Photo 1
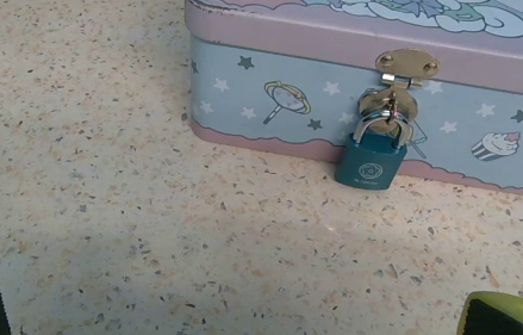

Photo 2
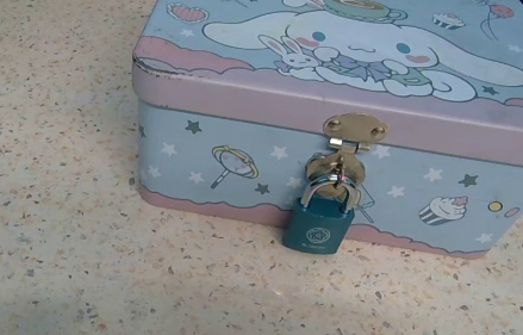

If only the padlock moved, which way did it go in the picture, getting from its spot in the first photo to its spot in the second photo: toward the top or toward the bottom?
Toward the bottom.
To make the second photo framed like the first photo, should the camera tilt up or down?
Down.
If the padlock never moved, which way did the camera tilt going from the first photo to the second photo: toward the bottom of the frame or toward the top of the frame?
Toward the top of the frame.
